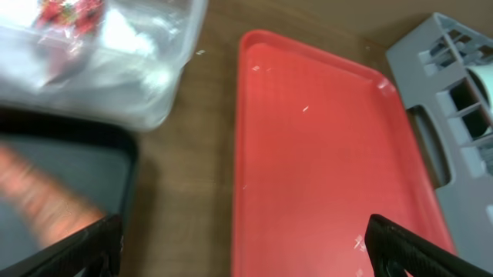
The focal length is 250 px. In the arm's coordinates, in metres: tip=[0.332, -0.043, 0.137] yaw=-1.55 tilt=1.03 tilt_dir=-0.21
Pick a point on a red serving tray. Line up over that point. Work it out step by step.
Red serving tray: at (331, 169)
Going straight down, the gripper lands at: (183, 258)
Offset right in the picture ≈ 0.173 m
Offset up in the picture ≈ 0.110 m
Picture right, in the arm's axes = (cos(yaw), sin(yaw)) = (cos(-1.55), sin(-1.55)) = (0.021, -1.000)
Picture up, in the arm's axes = (-sin(yaw), cos(yaw)) = (1.000, 0.021)
Move = offset right × picture right + offset up × picture up = 0.173 × (0.021, -1.000) + 0.110 × (1.000, 0.021) = (0.114, -0.171) m
New position = tip + move = (0.332, -0.043) + (0.114, -0.171) = (0.446, -0.214) m
Distance to move = √(0.114² + (-0.171)²) = 0.206 m
Lined up to begin with (within 0.02 m)? 0.206 ≥ 0.02, so no
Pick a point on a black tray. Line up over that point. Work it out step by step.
Black tray: at (82, 150)
Going straight down, the gripper lands at: (183, 258)
Offset right in the picture ≈ -0.102 m
Offset up in the picture ≈ 0.084 m
Picture right, in the arm's axes = (cos(yaw), sin(yaw)) = (cos(-1.55), sin(-1.55)) = (0.021, -1.000)
Picture up, in the arm's axes = (-sin(yaw), cos(yaw)) = (1.000, 0.021)
Move = offset right × picture right + offset up × picture up = -0.102 × (0.021, -1.000) + 0.084 × (1.000, 0.021) = (0.082, 0.104) m
New position = tip + move = (0.332, -0.043) + (0.082, 0.104) = (0.414, 0.061) m
Distance to move = √(0.082² + 0.104²) = 0.132 m
Lined up to begin with (within 0.02 m)? 0.132 ≥ 0.02, so no
